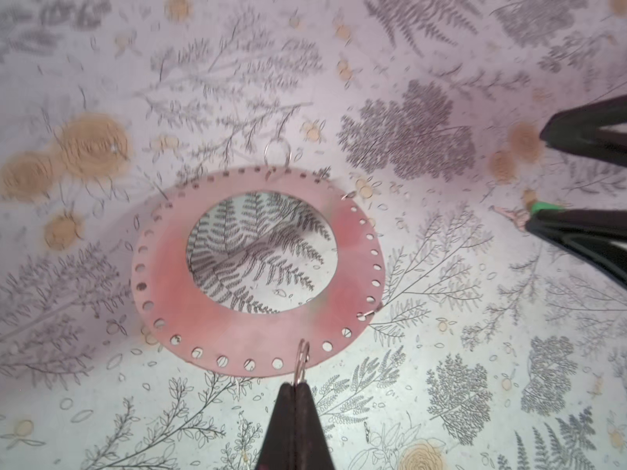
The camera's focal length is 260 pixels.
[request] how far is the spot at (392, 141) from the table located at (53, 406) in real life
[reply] 292 mm
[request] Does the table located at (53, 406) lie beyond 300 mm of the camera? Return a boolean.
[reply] false
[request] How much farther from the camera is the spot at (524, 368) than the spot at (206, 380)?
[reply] 67 mm
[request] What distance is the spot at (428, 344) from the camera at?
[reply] 210 mm
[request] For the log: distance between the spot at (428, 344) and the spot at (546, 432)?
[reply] 128 mm
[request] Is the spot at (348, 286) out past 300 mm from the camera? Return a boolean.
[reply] false
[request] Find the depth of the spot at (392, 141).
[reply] 233 mm
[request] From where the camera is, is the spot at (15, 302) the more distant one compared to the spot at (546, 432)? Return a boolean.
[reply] false
